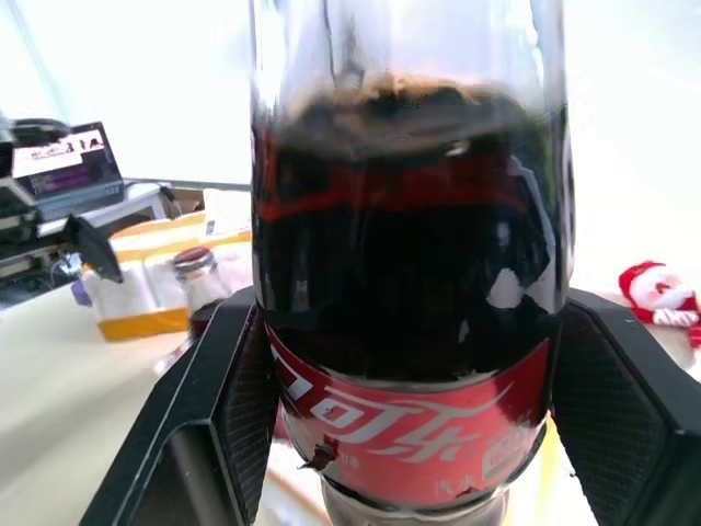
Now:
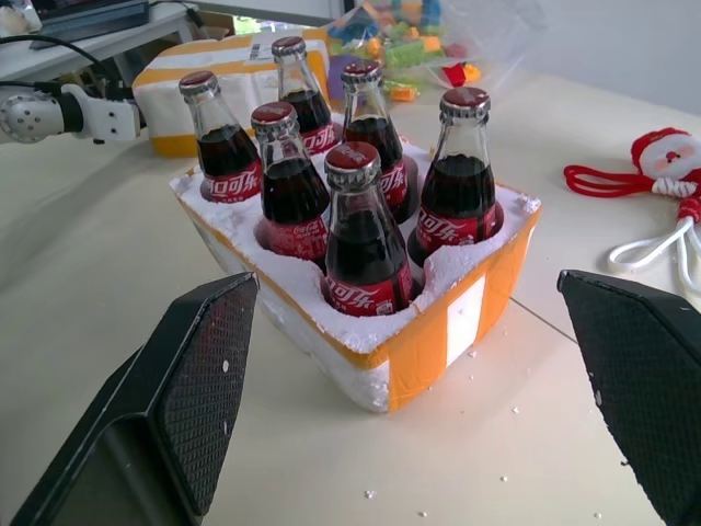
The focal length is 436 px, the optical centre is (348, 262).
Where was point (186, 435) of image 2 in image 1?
on the gripper
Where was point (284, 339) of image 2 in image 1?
out of view
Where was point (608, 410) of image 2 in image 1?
on the gripper
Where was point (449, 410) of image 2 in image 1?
out of view
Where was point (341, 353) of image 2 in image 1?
out of view
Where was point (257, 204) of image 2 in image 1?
hidden
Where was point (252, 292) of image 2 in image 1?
on the gripper
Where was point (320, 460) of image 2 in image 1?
out of view
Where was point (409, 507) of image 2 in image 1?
out of view
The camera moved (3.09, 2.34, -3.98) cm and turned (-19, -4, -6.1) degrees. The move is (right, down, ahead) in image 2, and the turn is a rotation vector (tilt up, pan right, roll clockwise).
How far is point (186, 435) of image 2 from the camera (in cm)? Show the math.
In image 1: it moves with the camera, so can't triangulate
Estimated depth ≈ 6.5 cm
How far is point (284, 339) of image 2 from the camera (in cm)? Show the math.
In image 1: out of view, so can't triangulate
Estimated depth ≈ 35.6 cm
